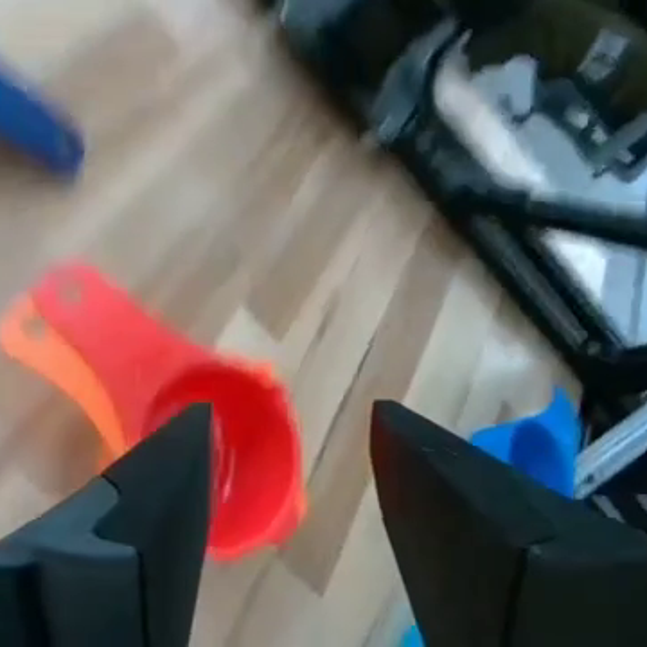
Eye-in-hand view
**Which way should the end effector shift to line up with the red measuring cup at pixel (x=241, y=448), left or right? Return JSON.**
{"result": "left"}

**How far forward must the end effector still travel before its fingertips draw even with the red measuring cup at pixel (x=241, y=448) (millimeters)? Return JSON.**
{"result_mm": 141}

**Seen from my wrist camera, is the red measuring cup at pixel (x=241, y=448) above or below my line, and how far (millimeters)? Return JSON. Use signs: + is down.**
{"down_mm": 91}

